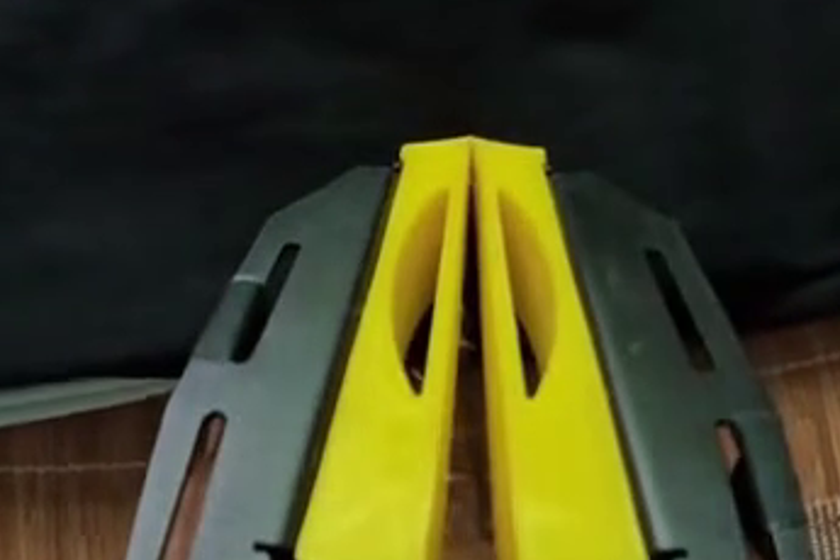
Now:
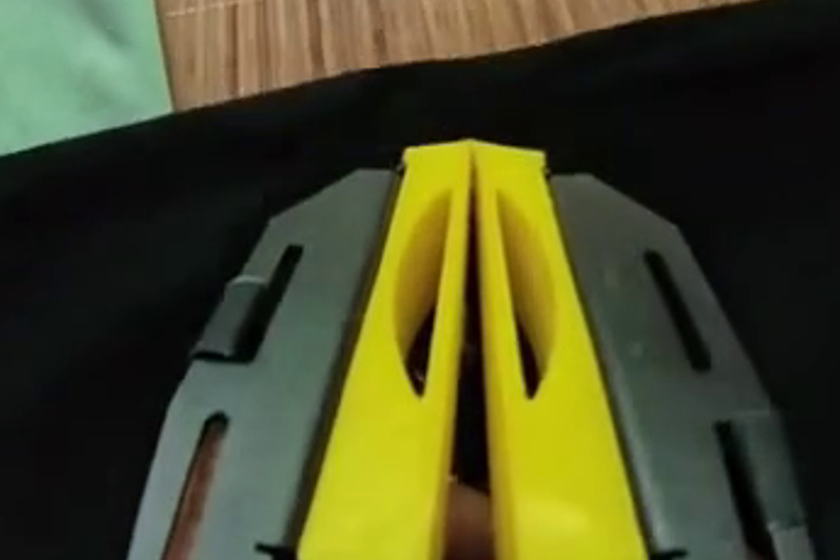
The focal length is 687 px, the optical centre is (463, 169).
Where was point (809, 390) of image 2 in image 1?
out of view
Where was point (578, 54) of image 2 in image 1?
out of view
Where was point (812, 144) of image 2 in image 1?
out of view
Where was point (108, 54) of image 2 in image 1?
out of view
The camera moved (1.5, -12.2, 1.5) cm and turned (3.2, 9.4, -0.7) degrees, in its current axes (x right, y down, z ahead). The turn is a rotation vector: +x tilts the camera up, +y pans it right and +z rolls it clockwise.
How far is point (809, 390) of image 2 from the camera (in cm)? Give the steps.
Match in image 1: out of view, so can't triangulate
Depth by eye ≈ 21.2 cm
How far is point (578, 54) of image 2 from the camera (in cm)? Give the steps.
Match in image 1: out of view, so can't triangulate
Depth by eye ≈ 24.7 cm
